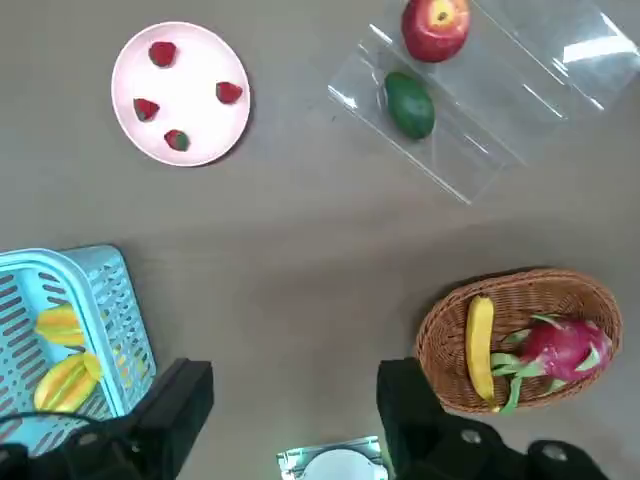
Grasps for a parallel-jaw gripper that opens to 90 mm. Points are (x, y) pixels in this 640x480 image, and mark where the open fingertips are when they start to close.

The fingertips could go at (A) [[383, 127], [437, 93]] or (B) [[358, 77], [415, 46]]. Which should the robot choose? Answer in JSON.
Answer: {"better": "A", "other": "misses"}

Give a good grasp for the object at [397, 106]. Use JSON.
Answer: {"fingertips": [[384, 122], [429, 88]]}

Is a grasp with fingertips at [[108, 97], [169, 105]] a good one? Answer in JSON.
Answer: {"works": true}

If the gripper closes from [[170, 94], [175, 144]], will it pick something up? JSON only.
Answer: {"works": false, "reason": "too_narrow"}

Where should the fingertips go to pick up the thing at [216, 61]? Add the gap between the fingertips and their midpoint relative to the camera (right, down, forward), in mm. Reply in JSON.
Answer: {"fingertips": [[189, 82], [206, 23]], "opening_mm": 86, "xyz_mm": [-183, -278, 560]}

